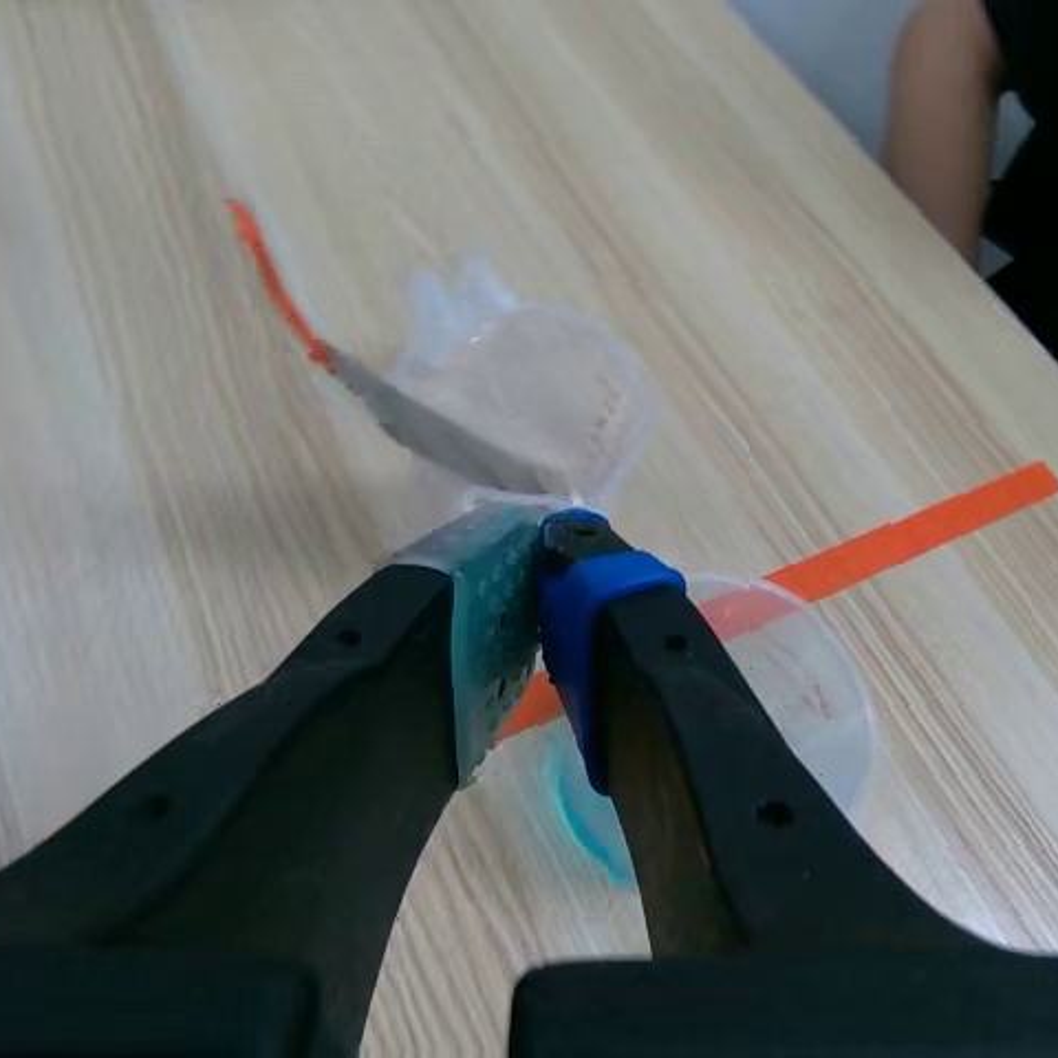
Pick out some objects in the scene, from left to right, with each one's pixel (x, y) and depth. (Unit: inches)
- orange tape strip: [247, 228]; 17.4 in
- clear plastic cup: [554, 382]; 14.0 in

